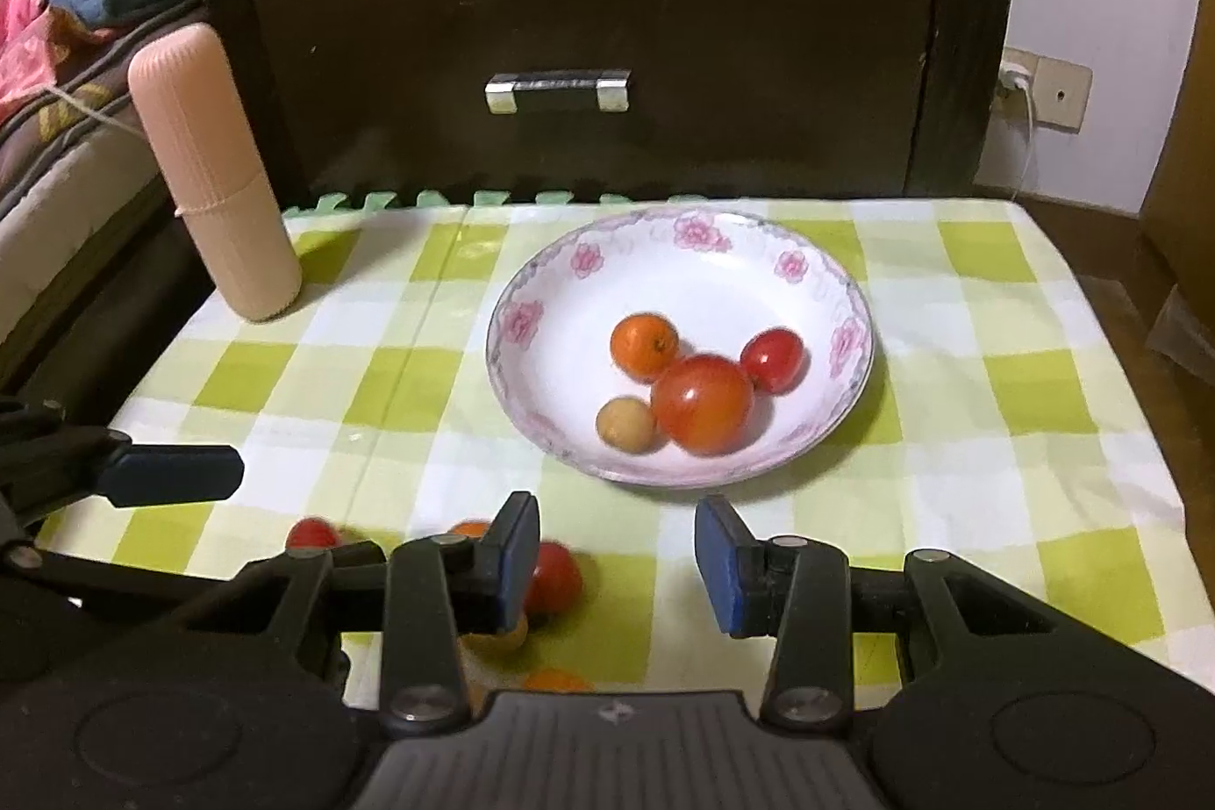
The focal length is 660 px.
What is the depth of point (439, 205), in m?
0.441
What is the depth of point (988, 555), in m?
0.232
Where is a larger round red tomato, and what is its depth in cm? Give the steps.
Pixel: (703, 396)
Endpoints: (655, 381), (746, 422)
Size in pixels = √((746 - 655)² + (422 - 381)²) = 100 px
Actual size ≈ 4.1 cm
Distance from the camera = focal length · actual size / size in pixels = 660 · 4.1 / 100 = 27.1 cm
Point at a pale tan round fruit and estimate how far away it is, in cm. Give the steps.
Pixel: (625, 423)
Endpoints: (600, 410), (656, 438)
Size in pixels = √((656 - 600)² + (438 - 410)²) = 63 px
Actual size ≈ 2.6 cm
Distance from the camera = focal length · actual size / size in pixels = 660 · 2.6 / 63 = 27.2 cm
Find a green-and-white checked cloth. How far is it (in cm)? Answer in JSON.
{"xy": [996, 439], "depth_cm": 26.9}
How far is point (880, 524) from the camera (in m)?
0.252
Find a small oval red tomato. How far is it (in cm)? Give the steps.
Pixel: (772, 355)
Endpoints: (754, 337), (797, 380)
Size in pixels = √((797 - 754)² + (380 - 337)²) = 61 px
Actual size ≈ 2.7 cm
Distance from the camera = focal length · actual size / size in pixels = 660 · 2.7 / 61 = 29.2 cm
